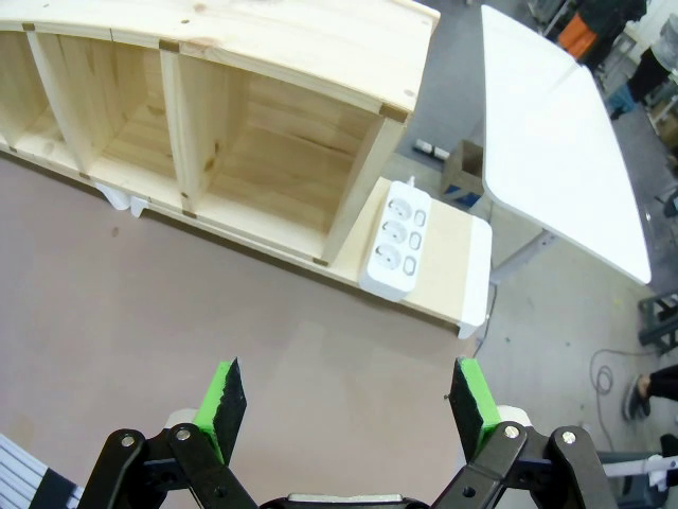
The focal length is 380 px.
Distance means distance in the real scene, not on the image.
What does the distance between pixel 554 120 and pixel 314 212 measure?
3.012ft

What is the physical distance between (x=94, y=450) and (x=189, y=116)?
0.423m

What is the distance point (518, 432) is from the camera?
0.288 feet

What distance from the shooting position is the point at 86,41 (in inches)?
13.02

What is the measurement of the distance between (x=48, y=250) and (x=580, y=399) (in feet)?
7.173

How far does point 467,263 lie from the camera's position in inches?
23.00

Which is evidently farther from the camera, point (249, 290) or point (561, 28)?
point (561, 28)

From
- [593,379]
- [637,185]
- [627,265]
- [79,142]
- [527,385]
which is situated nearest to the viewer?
[79,142]

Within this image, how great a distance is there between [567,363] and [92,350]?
6.633 feet

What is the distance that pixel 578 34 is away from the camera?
8.277 feet

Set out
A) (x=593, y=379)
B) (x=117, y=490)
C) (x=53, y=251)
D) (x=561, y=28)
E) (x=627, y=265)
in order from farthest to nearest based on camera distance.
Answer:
(x=561, y=28), (x=593, y=379), (x=627, y=265), (x=53, y=251), (x=117, y=490)

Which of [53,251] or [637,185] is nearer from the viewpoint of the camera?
[53,251]

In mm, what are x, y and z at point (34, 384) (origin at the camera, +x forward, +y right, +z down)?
(386, -419, 166)

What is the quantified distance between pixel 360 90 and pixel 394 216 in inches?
11.23

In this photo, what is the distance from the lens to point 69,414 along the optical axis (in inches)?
15.27

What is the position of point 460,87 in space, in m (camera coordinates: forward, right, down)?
(2.476, 0.870, -1.268)

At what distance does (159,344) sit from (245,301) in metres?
0.134

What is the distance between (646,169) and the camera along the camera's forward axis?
9.808 ft

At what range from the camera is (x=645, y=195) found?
2731 mm

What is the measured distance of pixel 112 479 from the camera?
69mm

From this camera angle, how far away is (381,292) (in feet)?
1.648

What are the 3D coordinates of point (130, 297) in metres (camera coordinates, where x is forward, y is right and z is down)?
(0.480, -0.292, 0.048)

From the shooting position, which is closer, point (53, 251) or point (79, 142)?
point (79, 142)
